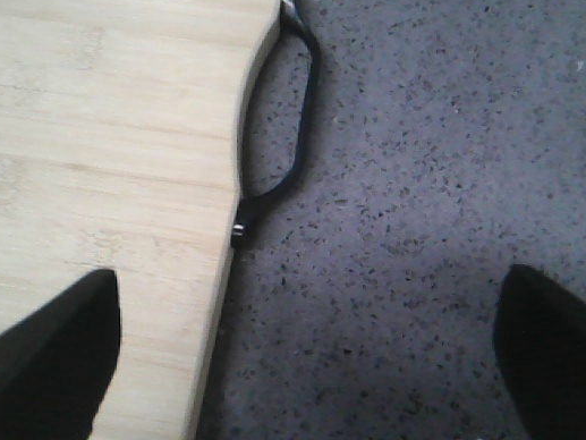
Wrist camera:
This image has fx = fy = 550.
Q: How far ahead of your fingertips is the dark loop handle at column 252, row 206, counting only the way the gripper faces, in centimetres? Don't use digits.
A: Eight centimetres
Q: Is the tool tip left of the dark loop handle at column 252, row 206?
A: No
